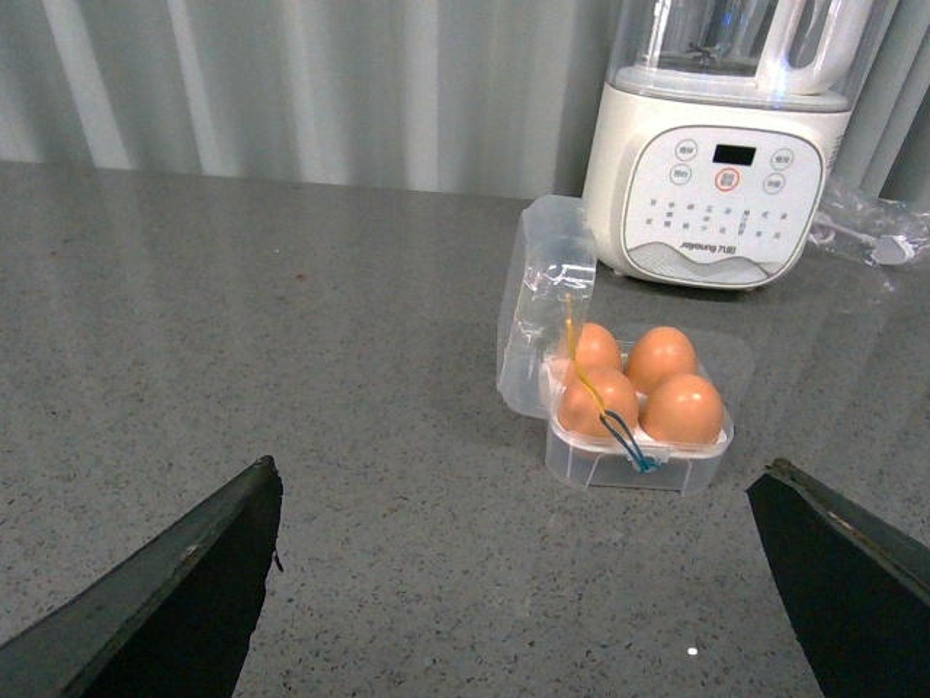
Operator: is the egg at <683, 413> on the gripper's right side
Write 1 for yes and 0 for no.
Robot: 1
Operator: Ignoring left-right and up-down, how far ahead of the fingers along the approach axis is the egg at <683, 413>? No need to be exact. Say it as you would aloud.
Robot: seventeen centimetres
